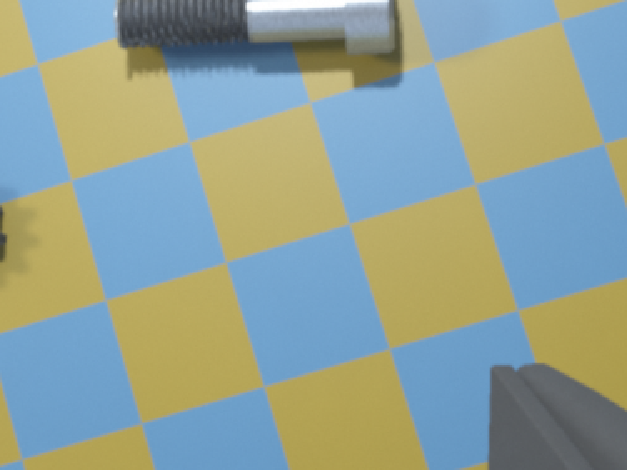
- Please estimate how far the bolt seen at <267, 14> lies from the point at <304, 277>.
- About 8cm.
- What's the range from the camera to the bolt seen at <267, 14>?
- About 38cm.
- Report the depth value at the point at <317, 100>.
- About 39cm.
